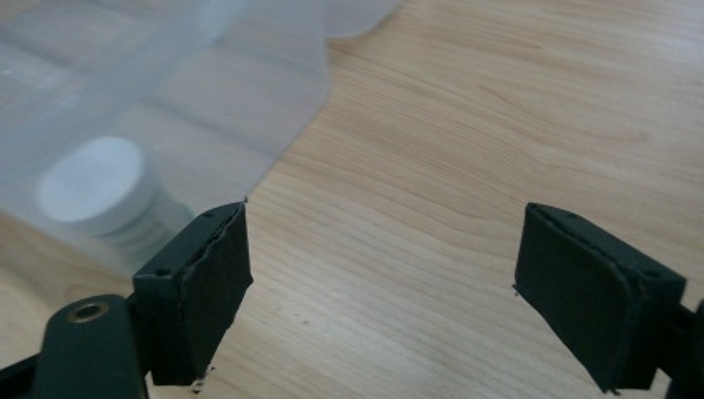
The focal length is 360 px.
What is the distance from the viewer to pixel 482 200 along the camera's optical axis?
0.190 m

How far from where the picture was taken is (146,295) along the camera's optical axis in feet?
0.209

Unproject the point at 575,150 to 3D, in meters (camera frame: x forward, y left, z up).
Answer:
(0.205, -0.128, 0.028)

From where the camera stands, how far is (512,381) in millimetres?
143

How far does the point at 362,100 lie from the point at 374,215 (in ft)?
0.287

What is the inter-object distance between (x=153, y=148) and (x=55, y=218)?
0.139ft

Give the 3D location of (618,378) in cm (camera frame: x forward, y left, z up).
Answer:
(6.8, -5.1, -3.4)

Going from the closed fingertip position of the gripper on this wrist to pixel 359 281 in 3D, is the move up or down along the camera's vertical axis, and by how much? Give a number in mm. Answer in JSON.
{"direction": "down", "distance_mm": 32}

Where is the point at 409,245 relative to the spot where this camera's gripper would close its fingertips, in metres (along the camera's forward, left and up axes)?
(0.066, -0.020, -0.016)

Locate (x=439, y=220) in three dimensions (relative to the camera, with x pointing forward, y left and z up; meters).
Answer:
(0.185, -0.045, -0.011)

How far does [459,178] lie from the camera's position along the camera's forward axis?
0.198m

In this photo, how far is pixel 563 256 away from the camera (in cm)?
8.0

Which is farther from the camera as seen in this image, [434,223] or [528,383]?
[434,223]

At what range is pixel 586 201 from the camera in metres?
0.186

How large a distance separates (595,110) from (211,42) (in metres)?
0.220

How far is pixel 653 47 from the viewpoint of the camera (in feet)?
0.819

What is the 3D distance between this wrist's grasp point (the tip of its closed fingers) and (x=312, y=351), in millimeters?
76

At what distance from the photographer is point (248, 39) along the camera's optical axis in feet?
0.529

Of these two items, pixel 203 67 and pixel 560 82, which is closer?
pixel 203 67

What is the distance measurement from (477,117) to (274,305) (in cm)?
16.1

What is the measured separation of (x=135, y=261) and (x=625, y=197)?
24.3 centimetres

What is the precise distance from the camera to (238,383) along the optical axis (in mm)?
148

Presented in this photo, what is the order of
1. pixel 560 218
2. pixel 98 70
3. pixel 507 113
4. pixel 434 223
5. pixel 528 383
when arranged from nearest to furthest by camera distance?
pixel 560 218 → pixel 528 383 → pixel 434 223 → pixel 507 113 → pixel 98 70

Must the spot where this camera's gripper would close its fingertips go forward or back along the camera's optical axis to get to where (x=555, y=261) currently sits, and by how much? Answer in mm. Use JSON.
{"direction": "back", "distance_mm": 29}

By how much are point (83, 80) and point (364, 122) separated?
0.698 feet

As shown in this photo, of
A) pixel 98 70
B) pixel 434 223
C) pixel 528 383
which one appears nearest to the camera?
pixel 528 383

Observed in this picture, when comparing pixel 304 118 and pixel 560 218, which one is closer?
pixel 560 218
